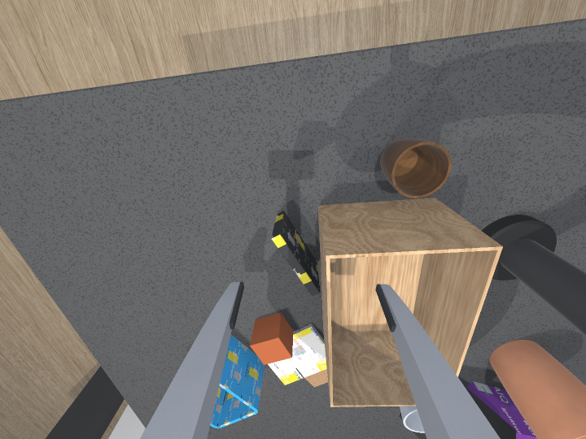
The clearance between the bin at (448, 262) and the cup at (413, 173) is 1 in.
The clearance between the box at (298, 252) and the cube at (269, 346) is 4 in.
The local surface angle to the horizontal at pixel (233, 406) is 90°.
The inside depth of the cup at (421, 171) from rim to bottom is 2 in.
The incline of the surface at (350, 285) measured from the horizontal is 0°.
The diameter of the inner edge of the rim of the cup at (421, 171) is 2 in.
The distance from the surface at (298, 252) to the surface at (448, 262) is 7 in.
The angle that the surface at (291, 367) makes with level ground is 10°.
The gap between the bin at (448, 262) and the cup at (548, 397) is 6 in.
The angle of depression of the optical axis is 64°.
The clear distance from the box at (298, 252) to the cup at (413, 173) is 5 in.
